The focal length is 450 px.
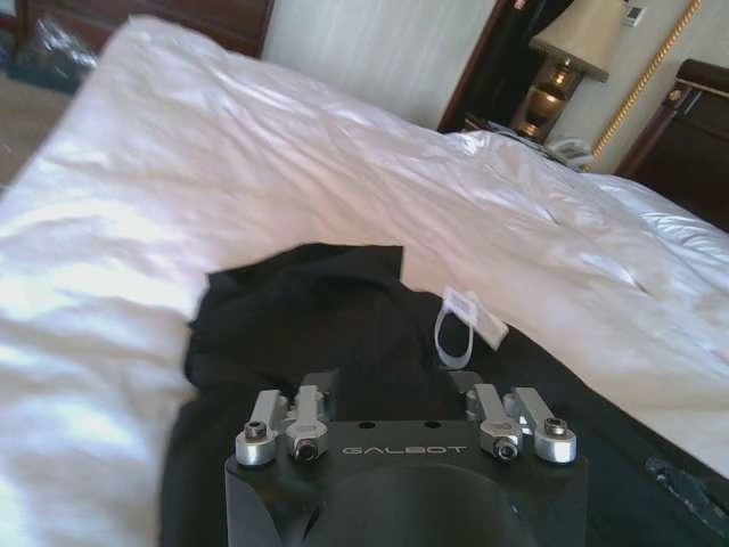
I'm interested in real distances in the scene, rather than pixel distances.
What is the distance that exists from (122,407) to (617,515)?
0.339m

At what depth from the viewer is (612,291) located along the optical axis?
2.668 ft

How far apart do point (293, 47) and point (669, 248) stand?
9.147 feet

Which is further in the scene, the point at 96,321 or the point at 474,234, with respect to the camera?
the point at 474,234

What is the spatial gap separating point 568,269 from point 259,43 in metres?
2.398

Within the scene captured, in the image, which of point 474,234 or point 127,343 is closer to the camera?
point 127,343

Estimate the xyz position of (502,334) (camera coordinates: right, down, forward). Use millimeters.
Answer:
(131, 53, 436)

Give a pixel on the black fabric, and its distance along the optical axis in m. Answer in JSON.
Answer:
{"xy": [330, 309], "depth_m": 0.356}

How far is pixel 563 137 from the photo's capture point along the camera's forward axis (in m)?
2.556

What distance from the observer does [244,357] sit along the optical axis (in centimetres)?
30.6

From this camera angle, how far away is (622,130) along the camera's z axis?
2224 millimetres

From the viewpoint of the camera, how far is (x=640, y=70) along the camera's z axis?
218.3cm

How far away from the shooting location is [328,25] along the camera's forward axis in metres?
3.049

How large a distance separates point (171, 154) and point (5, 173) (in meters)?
1.295

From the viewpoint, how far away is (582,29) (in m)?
2.130

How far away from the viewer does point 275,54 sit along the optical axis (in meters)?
3.046

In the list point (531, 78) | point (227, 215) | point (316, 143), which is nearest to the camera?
point (227, 215)

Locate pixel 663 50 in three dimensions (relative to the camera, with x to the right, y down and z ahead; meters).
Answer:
(1.385, -1.073, 2.089)
